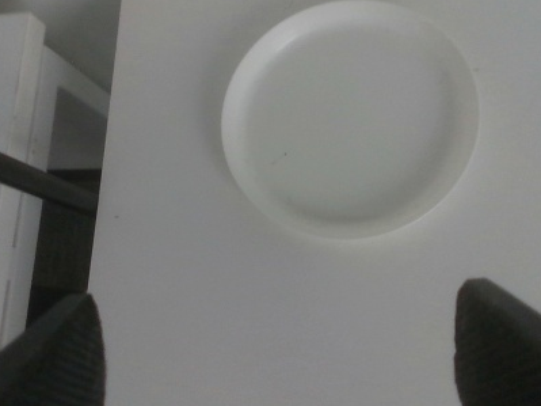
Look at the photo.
the white bowl width estimate = 18.8 cm
the white bowl z distance from camera = 46.0 cm
